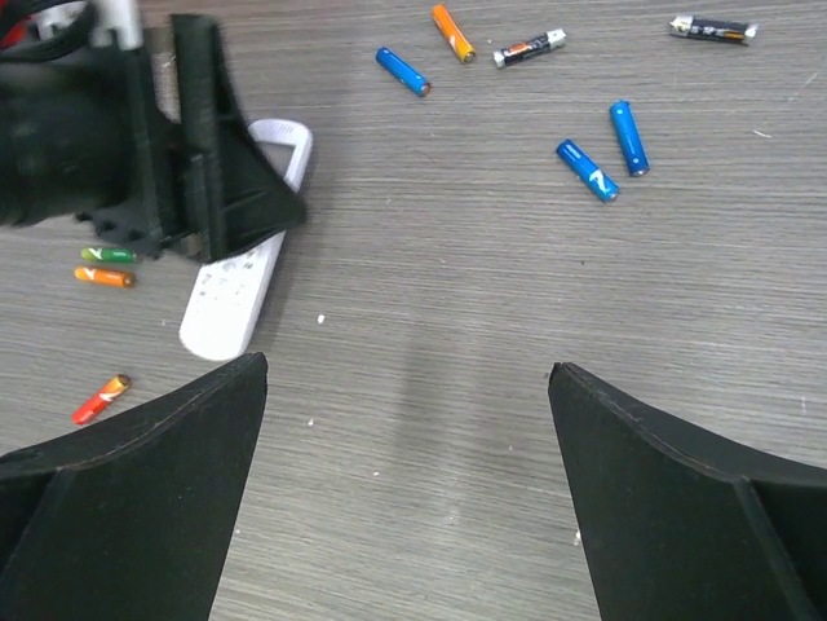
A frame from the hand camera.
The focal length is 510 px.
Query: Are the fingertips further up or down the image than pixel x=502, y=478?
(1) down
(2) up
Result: 2
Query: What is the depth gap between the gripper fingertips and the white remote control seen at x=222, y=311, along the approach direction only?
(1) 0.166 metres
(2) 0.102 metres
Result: 2
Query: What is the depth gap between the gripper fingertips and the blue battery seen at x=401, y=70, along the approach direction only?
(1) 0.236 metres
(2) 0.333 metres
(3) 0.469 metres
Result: 1
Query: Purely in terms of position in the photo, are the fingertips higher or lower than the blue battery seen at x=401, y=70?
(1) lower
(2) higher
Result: 1
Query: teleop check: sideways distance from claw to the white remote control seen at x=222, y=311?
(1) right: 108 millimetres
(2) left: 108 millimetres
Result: 2
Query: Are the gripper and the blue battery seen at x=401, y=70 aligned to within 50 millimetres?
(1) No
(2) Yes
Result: 2
